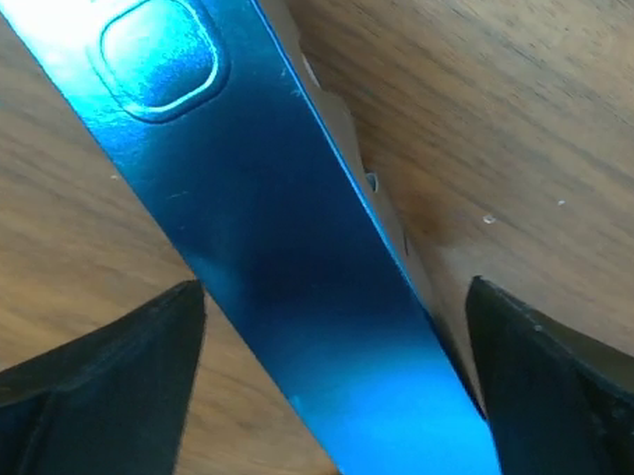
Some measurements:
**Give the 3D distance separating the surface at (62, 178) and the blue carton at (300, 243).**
Around 8.6 centimetres

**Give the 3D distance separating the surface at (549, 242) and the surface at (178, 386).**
Around 11.2 centimetres

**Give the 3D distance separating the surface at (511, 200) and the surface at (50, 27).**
Around 12.2 centimetres

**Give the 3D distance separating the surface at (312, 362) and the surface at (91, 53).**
Around 8.1 centimetres

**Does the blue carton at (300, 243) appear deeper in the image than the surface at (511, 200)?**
No

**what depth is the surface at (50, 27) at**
Around 9.2 centimetres

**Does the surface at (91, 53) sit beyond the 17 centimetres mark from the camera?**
No

